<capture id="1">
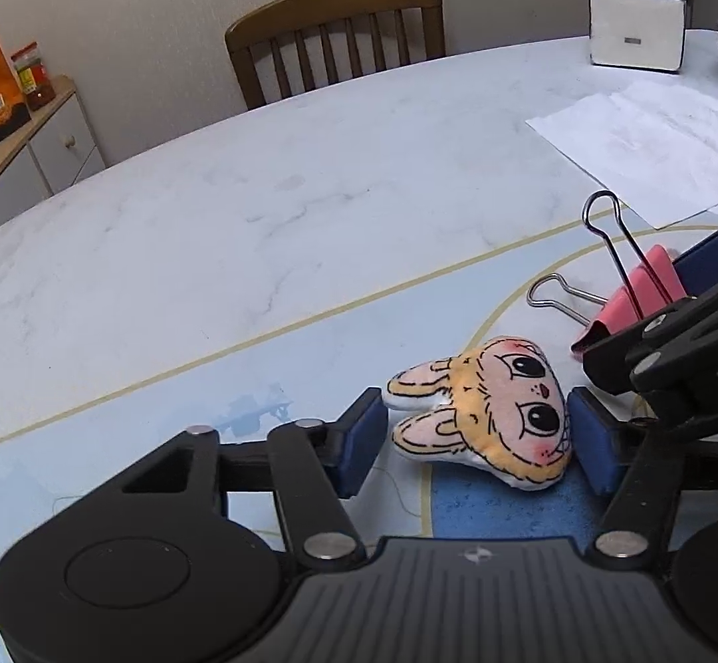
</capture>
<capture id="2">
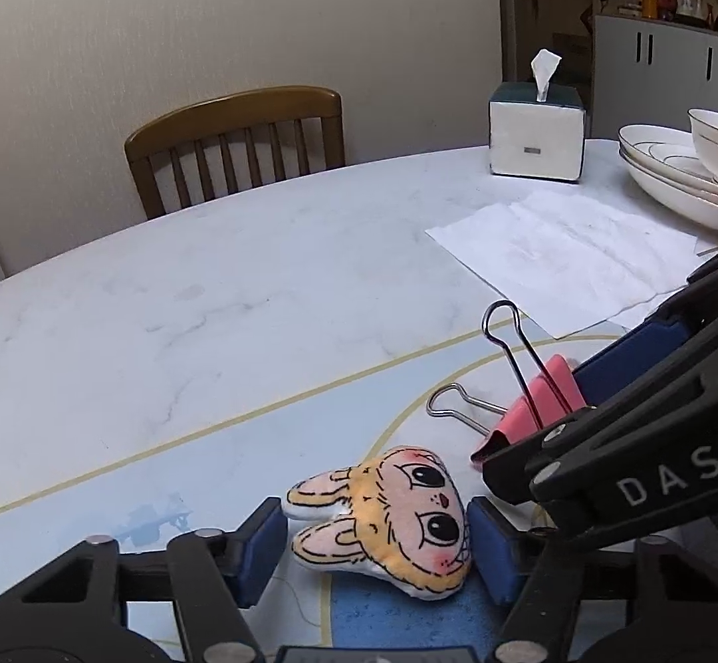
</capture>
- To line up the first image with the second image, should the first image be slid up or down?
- down
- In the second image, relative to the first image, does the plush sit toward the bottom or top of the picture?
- bottom
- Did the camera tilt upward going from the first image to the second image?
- yes
